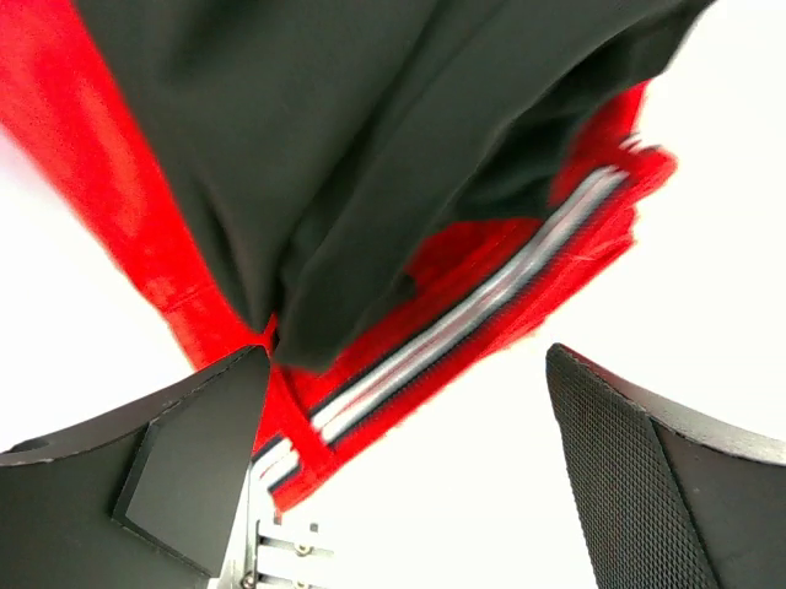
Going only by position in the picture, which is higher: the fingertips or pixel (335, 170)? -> pixel (335, 170)
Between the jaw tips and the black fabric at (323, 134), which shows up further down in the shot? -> the jaw tips
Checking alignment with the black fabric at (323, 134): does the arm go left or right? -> left
